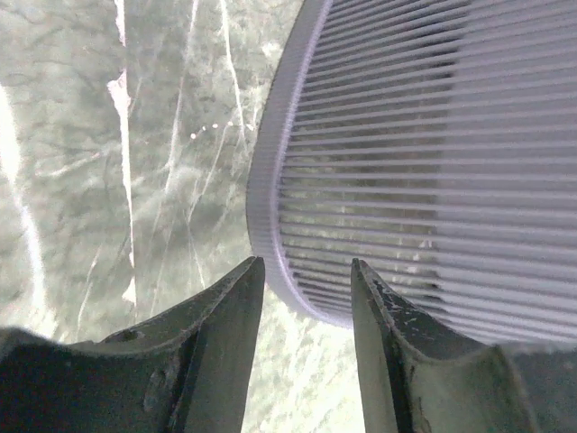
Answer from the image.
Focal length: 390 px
Query: I want to know how far the spot at (76, 23) is from the camera.
Result: 15.6 cm.
Query: Compared with the spot at (224, 21), is the spot at (68, 116) closer to the camera?
Result: Yes.
Query: Which one is deeper in the image, the spot at (369, 319) or the spot at (66, 154)?
Result: The spot at (66, 154).
Query: What depth does the camera see the spot at (14, 184) at?
Result: 14.7 cm.
Query: Need depth of the spot at (293, 209) from the camera.
Result: 19.2 cm.
Query: Roughly how far is the spot at (76, 23) from the spot at (14, 184) in the actual scene?
Result: 6.5 cm.
